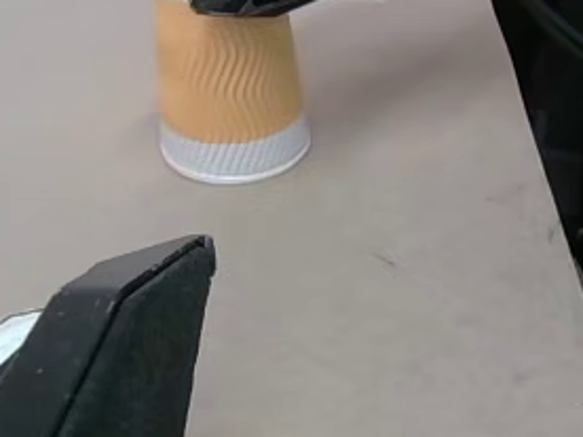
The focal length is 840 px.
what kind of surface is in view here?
It's a plain, pale beige-grey surface with a few small scuff marks.
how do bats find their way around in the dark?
Most bats use echolocation, making high-pitched calls and listening for the echoes.
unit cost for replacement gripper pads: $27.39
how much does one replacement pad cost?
$27.39
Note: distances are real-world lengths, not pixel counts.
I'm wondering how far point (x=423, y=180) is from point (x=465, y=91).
around 8.3 cm
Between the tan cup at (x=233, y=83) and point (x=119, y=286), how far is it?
around 27.6 cm
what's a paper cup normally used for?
holding drinks
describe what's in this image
A tan and white ridged cup sits upside down or upright on a pale flat surface, with black gripper parts at the lower left and top edge.
